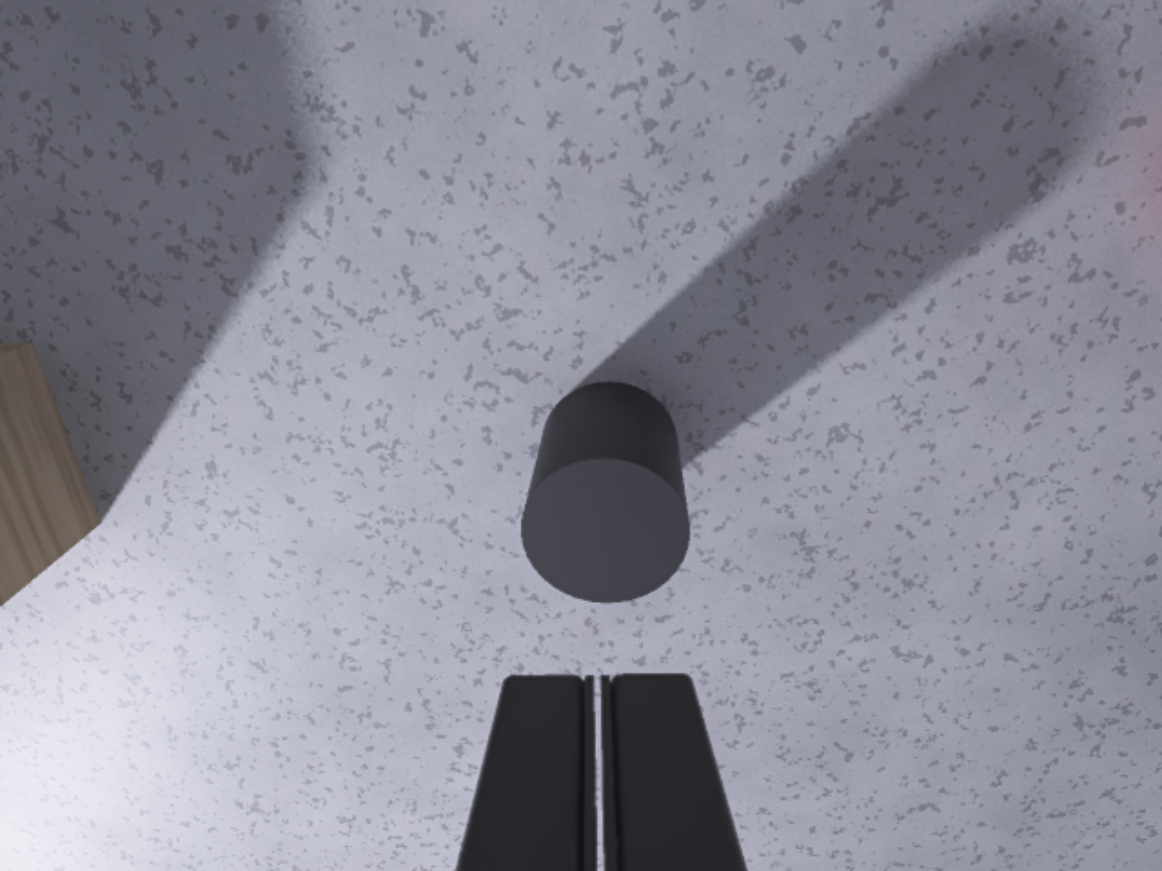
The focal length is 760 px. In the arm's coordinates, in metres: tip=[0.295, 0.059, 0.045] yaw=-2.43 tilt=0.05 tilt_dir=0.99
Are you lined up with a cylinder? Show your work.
Cylinder: at (607, 496)
Spot straight below the gripper: (610, 477)
Offset right in the image ≈ -0.001 m
Offset up in the image ≈ -0.004 m
Image right, in the arm's axes = (cos(yaw), sin(yaw)) = (cos(-2.43), sin(-2.43)) = (-0.757, -0.653)
Image up, in the arm's axes = (-sin(yaw), cos(yaw)) = (0.653, -0.757)
Move = offset right · image right + offset up · image up = -0.001 · (-0.757, -0.653) + (-0.004) · (0.653, -0.757) = (-0.002, 0.004) m
Target = tip + move = (0.295, 0.059) + (-0.002, 0.004) = (0.293, 0.063) m
Length of the move = √((-0.002)² + 0.004²) = 0.004 m
Lined up (within 0.02 m)? 0.004 < 0.02, so yes
